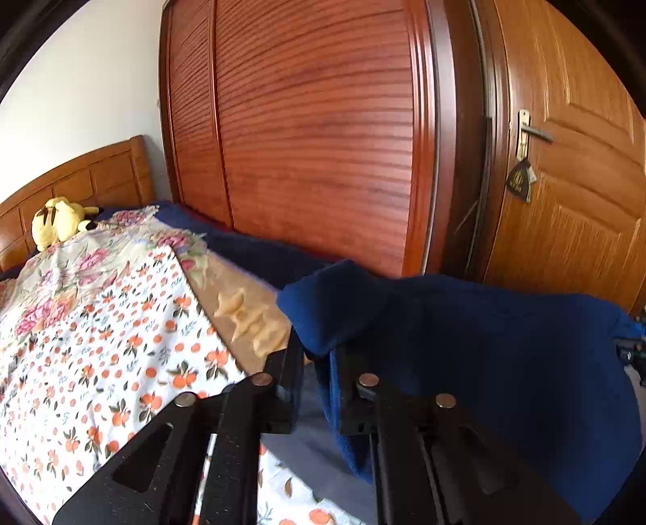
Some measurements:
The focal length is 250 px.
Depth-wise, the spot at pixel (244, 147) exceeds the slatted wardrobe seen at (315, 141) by 17.2 cm.
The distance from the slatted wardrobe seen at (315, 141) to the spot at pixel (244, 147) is 28.0 cm.
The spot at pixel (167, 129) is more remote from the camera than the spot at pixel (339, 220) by 51.8 cm.
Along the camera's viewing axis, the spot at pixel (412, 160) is 33.9 cm out.
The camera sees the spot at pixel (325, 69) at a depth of 35.0 cm.
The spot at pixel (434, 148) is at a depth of 30.4 cm.
